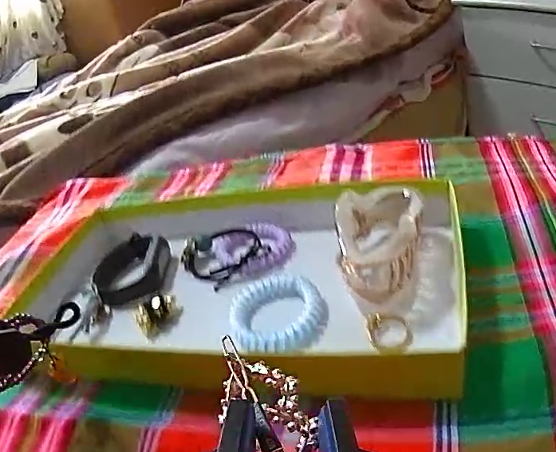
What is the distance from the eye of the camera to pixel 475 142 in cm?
41.0

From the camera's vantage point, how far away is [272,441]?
11.9cm

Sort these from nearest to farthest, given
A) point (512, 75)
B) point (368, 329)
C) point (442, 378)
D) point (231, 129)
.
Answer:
1. point (442, 378)
2. point (368, 329)
3. point (231, 129)
4. point (512, 75)

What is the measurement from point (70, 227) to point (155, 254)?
16.0cm

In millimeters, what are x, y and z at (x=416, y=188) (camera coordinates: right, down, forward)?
(90, -26, 312)

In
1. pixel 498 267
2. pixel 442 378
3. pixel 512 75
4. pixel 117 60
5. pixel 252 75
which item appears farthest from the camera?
pixel 117 60

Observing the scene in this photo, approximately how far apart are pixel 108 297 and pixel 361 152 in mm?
251

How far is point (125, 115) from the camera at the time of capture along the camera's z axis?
687 mm

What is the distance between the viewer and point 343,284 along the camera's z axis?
0.937ft

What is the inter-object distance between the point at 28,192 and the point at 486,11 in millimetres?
820

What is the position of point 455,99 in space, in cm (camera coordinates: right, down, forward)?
(35.3, -26.3, 92.9)

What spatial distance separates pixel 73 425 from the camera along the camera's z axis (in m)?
0.233

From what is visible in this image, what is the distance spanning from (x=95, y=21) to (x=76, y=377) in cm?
220.5

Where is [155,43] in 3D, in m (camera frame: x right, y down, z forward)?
(-0.376, -0.574, 1.426)

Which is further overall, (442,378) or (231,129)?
(231,129)

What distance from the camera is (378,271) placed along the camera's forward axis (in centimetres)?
24.7

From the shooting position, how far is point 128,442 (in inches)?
8.51

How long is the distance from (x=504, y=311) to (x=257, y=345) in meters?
0.133

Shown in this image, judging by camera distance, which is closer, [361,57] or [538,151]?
[538,151]

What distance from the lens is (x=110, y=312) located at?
0.313 meters

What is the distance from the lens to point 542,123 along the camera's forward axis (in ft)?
2.670

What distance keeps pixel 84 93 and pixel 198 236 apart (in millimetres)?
983

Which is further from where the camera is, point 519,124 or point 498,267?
point 519,124
